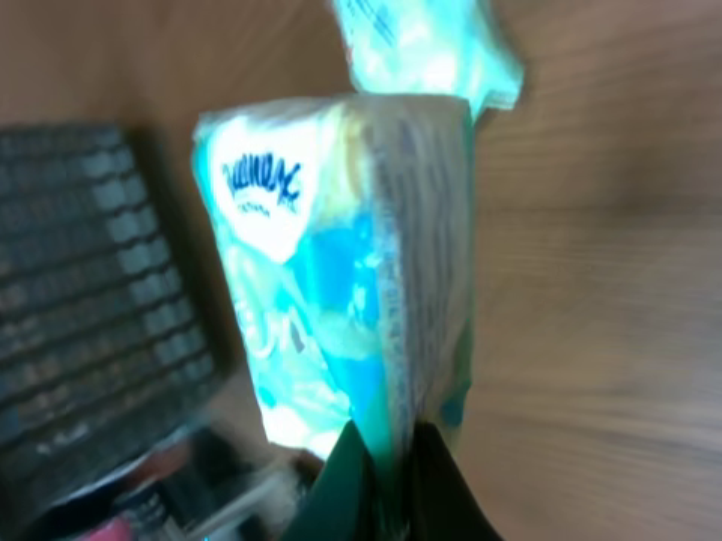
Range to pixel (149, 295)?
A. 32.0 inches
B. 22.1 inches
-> B
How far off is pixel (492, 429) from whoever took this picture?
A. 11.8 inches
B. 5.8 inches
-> A
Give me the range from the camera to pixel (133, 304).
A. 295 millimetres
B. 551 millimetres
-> B
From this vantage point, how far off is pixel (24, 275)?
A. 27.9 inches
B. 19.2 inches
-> B
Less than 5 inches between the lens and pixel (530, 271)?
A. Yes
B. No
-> B
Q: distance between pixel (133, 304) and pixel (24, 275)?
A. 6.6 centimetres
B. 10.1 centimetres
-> B
